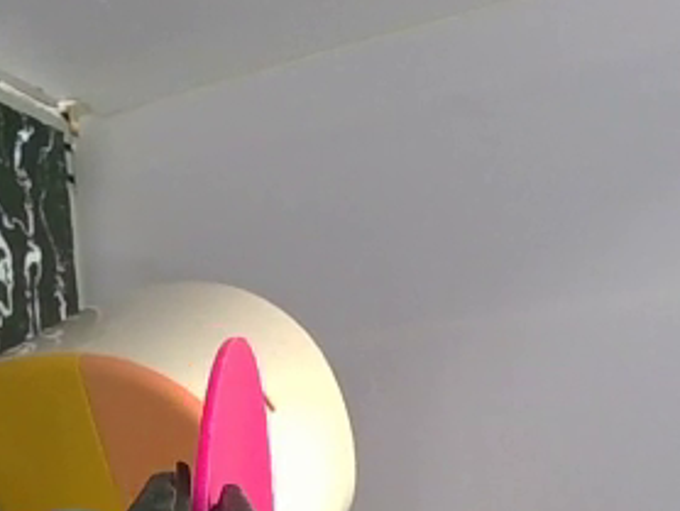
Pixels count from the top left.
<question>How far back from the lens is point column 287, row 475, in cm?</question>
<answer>50.1 cm</answer>
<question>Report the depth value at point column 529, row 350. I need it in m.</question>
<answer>0.710 m</answer>
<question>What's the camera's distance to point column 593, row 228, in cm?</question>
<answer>71.3 cm</answer>
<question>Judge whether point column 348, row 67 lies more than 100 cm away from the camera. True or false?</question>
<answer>false</answer>
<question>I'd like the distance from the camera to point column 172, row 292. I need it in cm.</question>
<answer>59.8 cm</answer>
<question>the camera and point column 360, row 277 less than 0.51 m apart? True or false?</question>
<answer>false</answer>
